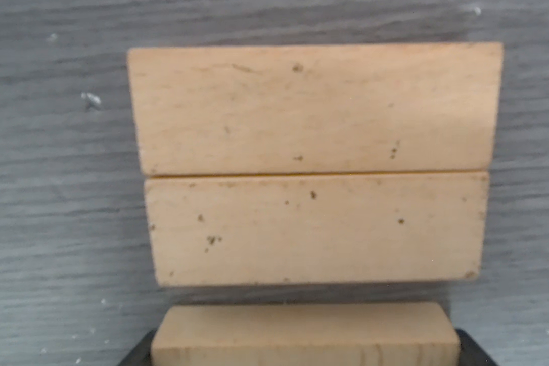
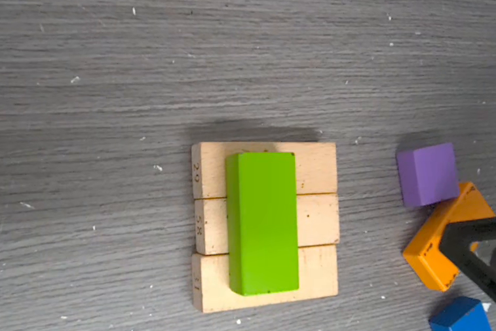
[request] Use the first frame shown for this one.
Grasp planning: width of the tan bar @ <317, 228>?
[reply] The tan bar @ <317, 228>: about 0.024 m.
